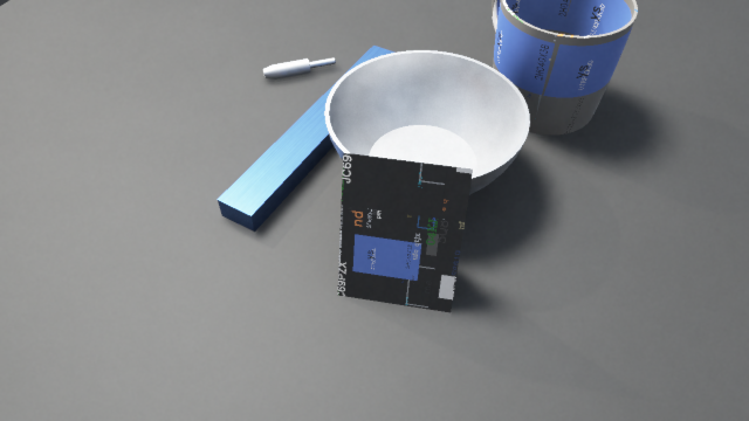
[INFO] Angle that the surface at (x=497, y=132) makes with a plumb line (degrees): 33°
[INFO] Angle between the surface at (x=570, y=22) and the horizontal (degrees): 87°
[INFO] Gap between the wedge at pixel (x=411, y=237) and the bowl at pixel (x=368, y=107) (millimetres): 12 mm
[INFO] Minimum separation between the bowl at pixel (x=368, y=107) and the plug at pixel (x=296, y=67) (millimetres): 66 mm
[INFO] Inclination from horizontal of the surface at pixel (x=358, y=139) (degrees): 52°
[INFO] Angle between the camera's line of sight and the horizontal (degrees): 49°
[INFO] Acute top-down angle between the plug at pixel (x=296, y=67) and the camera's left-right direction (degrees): 17°
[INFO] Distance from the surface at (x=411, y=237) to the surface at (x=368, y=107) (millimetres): 107 mm
